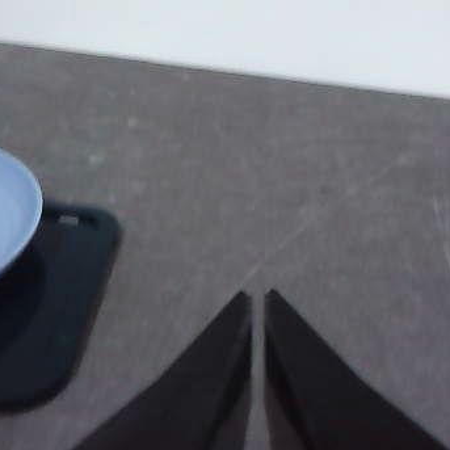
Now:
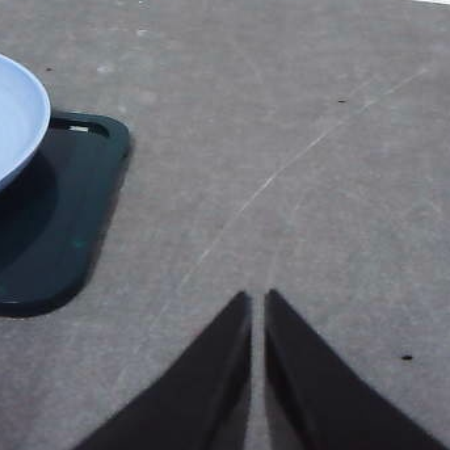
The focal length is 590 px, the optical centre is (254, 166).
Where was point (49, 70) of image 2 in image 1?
[41, 161]
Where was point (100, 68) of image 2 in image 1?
[91, 159]
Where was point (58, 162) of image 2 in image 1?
[47, 254]
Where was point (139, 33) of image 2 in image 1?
[130, 124]
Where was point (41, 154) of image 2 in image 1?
[32, 247]
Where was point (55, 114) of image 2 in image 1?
[46, 206]
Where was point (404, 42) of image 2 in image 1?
[383, 132]
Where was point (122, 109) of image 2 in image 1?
[112, 200]
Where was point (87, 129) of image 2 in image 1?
[77, 220]
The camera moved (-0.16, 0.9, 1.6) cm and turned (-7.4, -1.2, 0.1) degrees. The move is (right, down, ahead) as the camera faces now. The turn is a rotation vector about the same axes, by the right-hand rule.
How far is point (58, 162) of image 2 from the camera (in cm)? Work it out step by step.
Match in image 1: (47, 254)
Lens distortion: small
Without the rotation = (47, 254) rotated by (7.4, 1.2, -0.1) degrees = (63, 177)
Parallax in y = 177 - 162 = 15 px
Pixels from centre = 177 - 166 = 11 px
Depth = (focal length * move down - pixels from centre * move ahead) / parallax = (590 * 0.9 - 11 * 1.6) / 15 = (531 - 17.6) / 15 = 513.4 / 15 = 34.2 cm
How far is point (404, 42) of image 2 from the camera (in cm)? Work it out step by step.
Match in image 1: (383, 132)
Lens distortion: small
Without the rotation = (383, 132) rotated by (7.4, 1.2, -0.1) degrees = (398, 54)
Parallax in y = 54 - 42 = 12 px
Pixels from centre = 54 - 166 = -112 px
Depth = (focal length * move down - pixels from centre * move ahead) / parallax = (590 * 0.9 - (-112) * 1.6) / 12 = (531 - (-179.2)) / 12 = 710.2 / 12 = 59.2 cm
